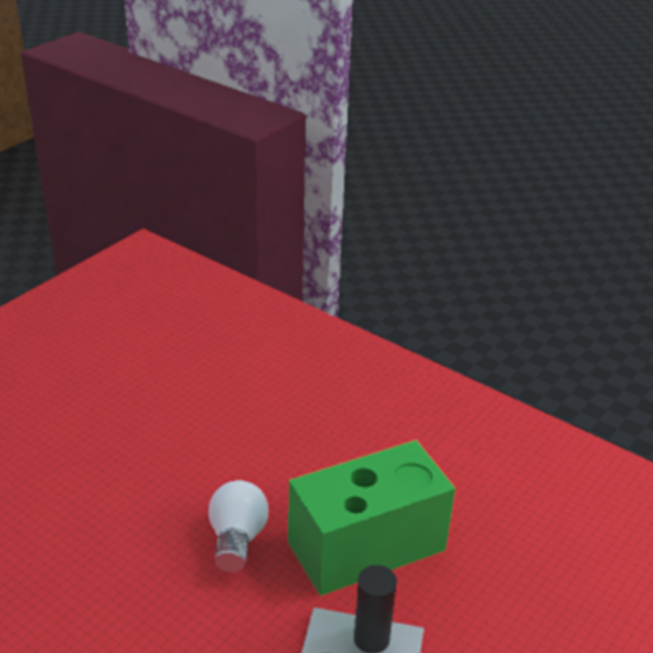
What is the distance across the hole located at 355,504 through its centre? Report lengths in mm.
19
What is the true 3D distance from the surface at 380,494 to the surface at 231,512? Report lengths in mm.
125
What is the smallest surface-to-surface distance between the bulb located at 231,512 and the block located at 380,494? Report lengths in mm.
19
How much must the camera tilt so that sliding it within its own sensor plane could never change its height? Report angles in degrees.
54
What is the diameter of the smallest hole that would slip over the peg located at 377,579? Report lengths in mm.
28
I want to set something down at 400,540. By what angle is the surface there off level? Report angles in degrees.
90
